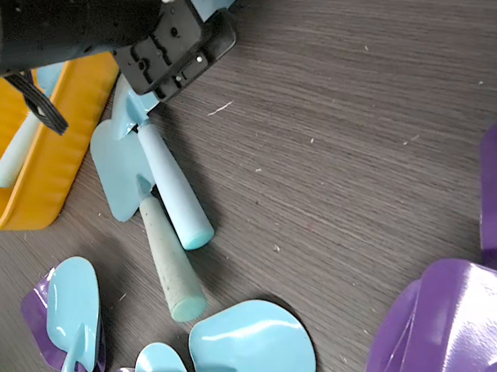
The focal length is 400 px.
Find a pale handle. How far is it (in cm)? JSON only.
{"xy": [179, 282], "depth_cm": 26.9}
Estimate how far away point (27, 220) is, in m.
0.398
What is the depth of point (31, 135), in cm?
46.0
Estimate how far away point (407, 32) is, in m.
0.238
